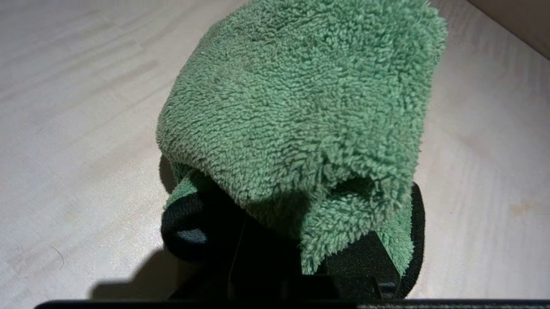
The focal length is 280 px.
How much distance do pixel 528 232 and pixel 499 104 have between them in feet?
0.384

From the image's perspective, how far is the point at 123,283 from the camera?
13.1 centimetres

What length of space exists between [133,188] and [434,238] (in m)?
0.185

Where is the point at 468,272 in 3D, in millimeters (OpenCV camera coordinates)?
(123, 74, 175)

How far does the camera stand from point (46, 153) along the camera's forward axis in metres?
0.145

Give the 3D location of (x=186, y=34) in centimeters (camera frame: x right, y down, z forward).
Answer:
(-6.4, -8.7, 19.7)

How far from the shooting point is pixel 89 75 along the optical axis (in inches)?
6.58

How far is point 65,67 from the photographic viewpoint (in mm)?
166

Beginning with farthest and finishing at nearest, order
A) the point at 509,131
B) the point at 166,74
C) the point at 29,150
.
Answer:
the point at 509,131 → the point at 166,74 → the point at 29,150

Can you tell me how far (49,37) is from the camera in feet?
0.563

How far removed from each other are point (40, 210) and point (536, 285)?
0.299m

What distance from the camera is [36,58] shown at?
164 mm

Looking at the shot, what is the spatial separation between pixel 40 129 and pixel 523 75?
406 millimetres

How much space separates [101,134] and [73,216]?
1.82 inches

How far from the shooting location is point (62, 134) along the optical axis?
0.150 meters

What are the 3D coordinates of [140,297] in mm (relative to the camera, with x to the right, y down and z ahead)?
(-65, 67, 132)

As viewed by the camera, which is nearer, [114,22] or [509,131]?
[114,22]

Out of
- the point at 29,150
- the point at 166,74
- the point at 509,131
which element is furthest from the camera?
the point at 509,131

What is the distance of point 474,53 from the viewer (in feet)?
0.896

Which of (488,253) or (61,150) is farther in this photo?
(488,253)

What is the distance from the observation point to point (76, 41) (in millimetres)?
174

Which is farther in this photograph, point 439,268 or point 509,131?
point 509,131

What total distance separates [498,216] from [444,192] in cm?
4.5
